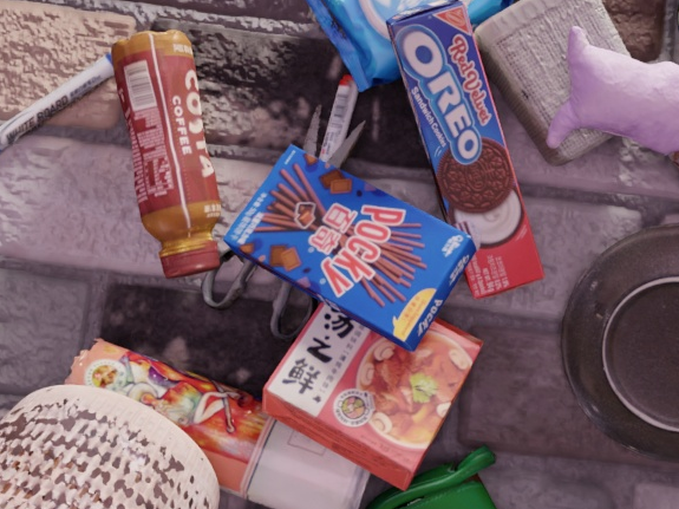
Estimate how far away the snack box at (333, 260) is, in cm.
74.3
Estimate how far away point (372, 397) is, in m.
0.722
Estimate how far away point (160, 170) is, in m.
0.756
